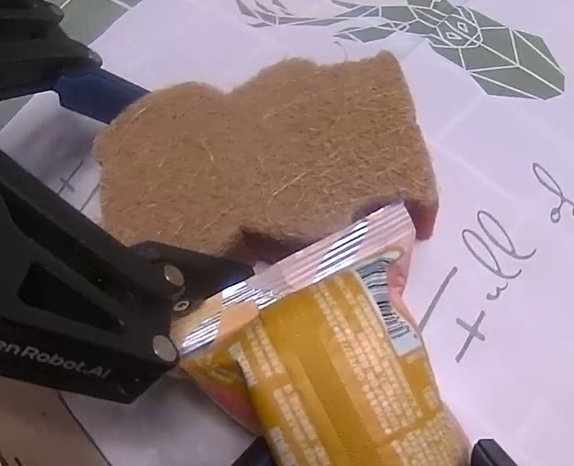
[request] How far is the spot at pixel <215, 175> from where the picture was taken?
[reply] 18 cm
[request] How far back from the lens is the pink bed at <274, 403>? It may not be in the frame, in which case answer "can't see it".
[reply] can't see it
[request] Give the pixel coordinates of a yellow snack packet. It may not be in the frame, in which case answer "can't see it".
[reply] <364, 414>
